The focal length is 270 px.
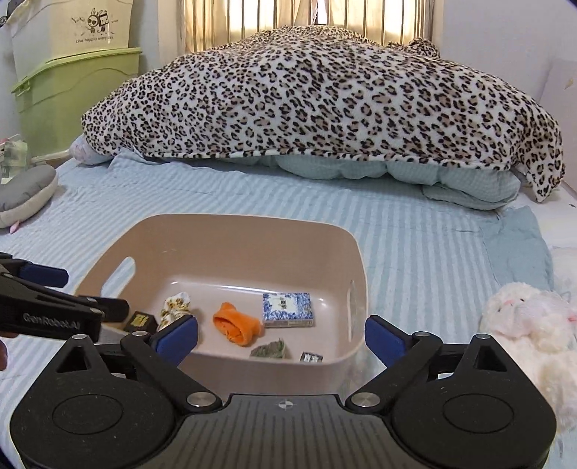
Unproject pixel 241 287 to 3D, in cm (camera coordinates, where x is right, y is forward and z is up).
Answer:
(-6.9, 39.9, -7.6)

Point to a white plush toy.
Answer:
[526, 316]

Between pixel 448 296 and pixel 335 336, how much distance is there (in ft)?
0.66

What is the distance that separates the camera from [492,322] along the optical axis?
0.27 meters

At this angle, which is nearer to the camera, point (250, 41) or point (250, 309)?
point (250, 309)

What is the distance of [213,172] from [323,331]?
546 mm

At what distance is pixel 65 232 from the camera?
1.619 ft

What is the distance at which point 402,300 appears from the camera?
37.6cm

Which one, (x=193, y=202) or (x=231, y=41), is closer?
(x=193, y=202)

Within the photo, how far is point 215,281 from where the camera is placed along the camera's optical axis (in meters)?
0.40

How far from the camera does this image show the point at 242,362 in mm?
182

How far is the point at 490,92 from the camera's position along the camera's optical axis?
45.8 centimetres

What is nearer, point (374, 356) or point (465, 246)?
point (374, 356)

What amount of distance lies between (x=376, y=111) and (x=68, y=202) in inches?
32.57

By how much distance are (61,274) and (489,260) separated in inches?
26.54

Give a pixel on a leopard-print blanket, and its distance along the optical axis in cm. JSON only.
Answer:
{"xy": [324, 96], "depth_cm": 58.4}

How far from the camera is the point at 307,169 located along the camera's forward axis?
2.325ft

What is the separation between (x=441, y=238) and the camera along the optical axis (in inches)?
20.05

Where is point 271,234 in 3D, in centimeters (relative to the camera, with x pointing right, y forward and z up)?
(-2.2, 36.0, 0.1)
